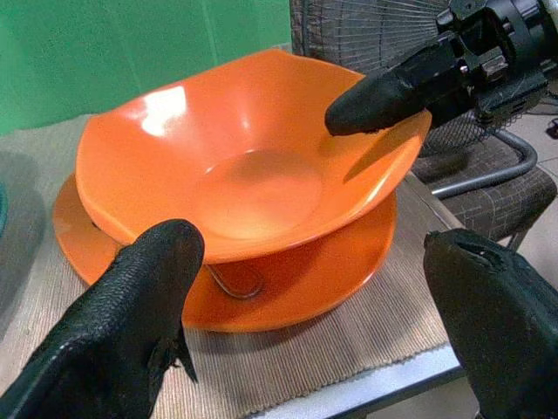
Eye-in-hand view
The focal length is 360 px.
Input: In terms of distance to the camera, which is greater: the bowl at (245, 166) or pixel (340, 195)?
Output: The bowl at (245, 166).
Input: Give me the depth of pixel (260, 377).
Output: 15.8 cm.
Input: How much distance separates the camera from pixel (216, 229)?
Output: 21.7 cm.
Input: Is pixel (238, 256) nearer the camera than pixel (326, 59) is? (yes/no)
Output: Yes.
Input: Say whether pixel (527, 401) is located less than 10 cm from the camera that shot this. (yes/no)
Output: Yes.
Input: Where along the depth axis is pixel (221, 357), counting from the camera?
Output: 16.8 cm.
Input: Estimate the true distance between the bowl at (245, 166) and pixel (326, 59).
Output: 30.2 cm.
